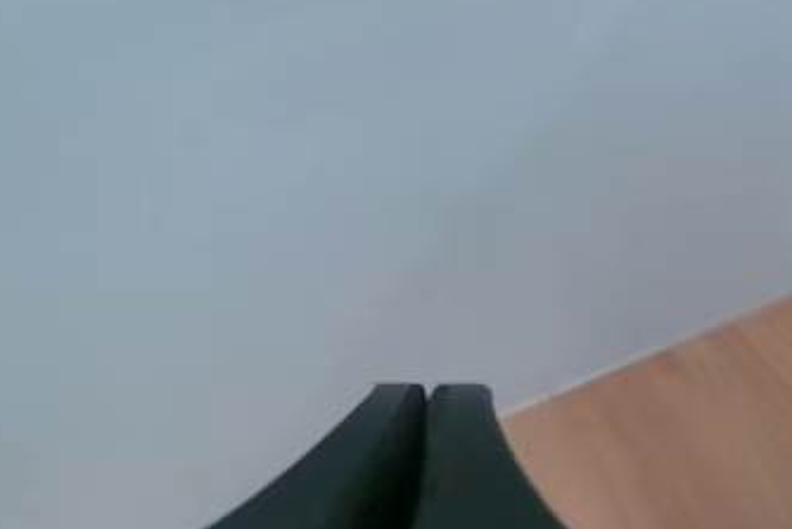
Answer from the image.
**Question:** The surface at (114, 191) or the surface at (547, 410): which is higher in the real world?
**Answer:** the surface at (114, 191)

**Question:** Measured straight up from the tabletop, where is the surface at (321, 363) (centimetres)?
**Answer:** 10.0 cm

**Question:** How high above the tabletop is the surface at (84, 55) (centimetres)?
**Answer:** 30.3 cm

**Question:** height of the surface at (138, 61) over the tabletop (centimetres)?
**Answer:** 29.4 cm

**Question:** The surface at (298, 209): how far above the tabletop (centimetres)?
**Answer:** 20.0 cm

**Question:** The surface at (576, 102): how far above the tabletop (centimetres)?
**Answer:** 20.1 cm

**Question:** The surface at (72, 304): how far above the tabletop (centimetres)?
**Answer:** 19.5 cm

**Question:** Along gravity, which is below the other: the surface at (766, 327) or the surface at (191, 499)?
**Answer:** the surface at (766, 327)

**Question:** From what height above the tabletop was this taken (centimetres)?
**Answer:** 45.8 cm

